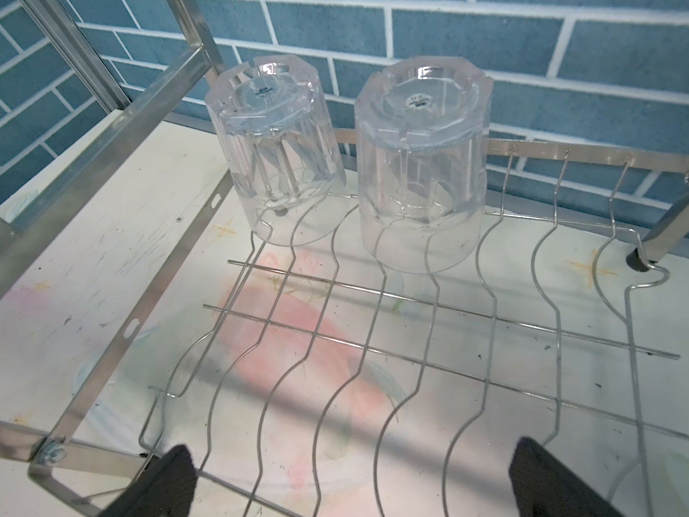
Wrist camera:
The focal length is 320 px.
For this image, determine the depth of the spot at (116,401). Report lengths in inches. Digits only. 10.1
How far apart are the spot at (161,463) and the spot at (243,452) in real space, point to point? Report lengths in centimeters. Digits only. 15.5
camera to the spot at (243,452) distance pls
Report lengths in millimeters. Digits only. 220
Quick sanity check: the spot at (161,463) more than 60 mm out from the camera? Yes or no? yes
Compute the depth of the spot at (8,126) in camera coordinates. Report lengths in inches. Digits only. 18.2
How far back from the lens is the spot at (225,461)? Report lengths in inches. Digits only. 8.6
